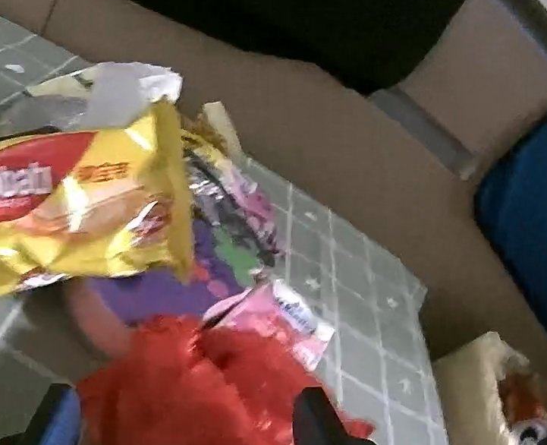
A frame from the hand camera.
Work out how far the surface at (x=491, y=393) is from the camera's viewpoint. 14.2 in
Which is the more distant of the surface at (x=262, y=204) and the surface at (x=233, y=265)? The surface at (x=262, y=204)
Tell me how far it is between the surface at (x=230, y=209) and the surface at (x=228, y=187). 0.5 in
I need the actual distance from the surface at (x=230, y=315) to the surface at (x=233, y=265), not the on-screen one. 1.4 in
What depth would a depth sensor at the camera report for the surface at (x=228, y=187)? 11.0 in
